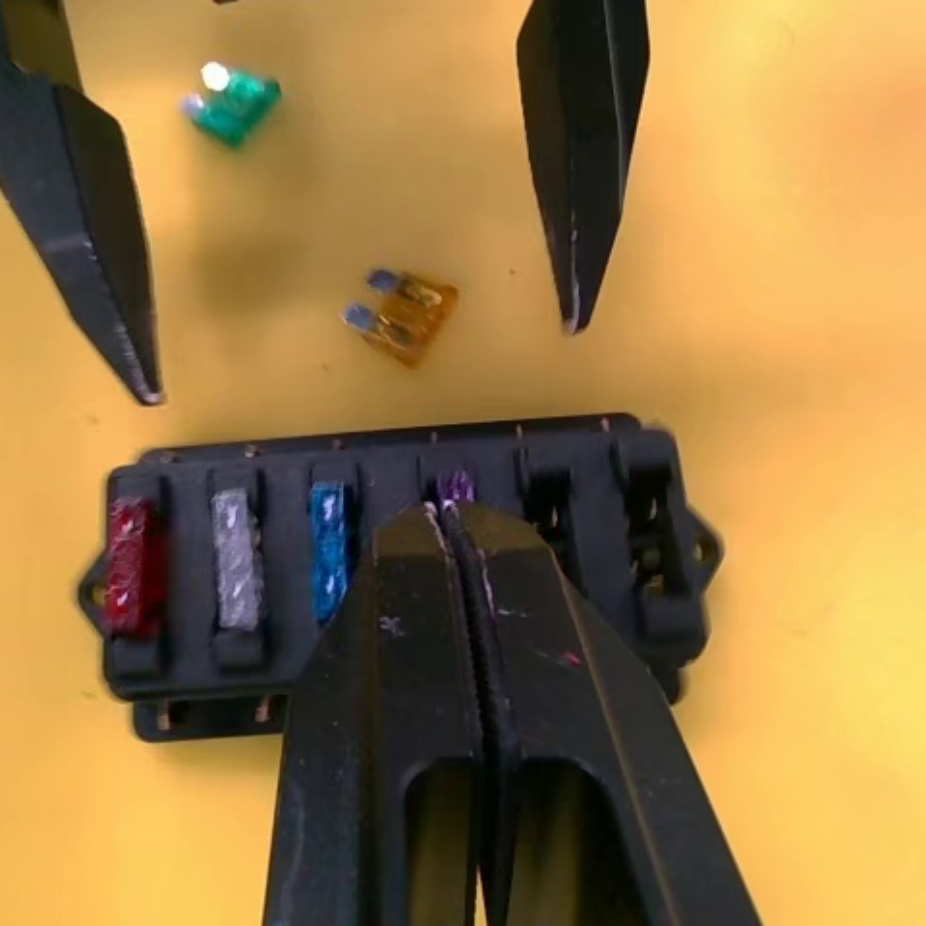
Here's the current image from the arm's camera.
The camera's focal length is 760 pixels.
Question: Ignore everything else; how wide is the green fuse near column 234, row 107?
A: 27 mm
B: 15 mm
Answer: B

